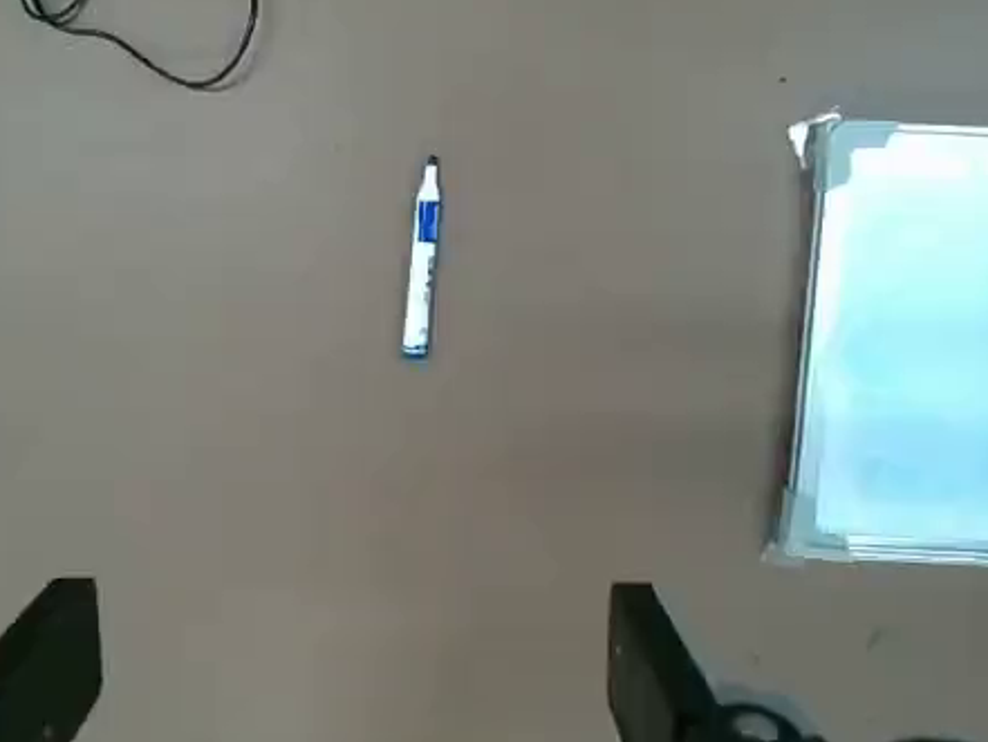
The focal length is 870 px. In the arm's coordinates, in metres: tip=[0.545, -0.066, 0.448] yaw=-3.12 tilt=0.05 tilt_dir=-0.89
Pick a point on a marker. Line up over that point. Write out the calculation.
Marker: at (429, 200)
Going straight down, the gripper lands at: (422, 329)
Error right in the picture ≈ 0.005 m
Error up in the picture ≈ 0.087 m
Picture right, in the arm's axes = (cos(yaw), sin(yaw)) = (cos(-3.12), sin(-3.12)) = (-1.000, -0.022)
Picture up, in the arm's axes = (-sin(yaw), cos(yaw)) = (0.022, -1.000)
Move = error right × picture right + error up × picture up = 0.005 × (-1.000, -0.022) + 0.087 × (0.022, -1.000) = (-0.003, -0.087) m
New position = tip + move = (0.545, -0.066) + (-0.003, -0.087) = (0.542, -0.153) m
Distance to move = √((-0.003)² + (-0.087)²) = 0.087 m
Lined up before the move (within 0.02 m)? 0.087 ≥ 0.02, so no
